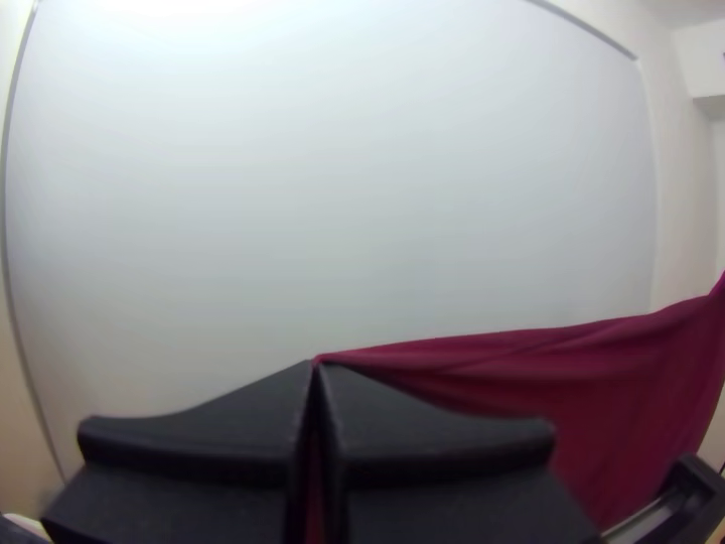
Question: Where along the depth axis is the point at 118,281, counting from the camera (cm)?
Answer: The point at 118,281 sits about 55.1 cm away.

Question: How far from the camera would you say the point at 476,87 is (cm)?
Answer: The depth is 66.2 cm.

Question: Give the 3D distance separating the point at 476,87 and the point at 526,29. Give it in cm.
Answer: Roughly 29.6 cm in a straight line.

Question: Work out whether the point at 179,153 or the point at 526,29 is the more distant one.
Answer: That would be the point at 526,29.

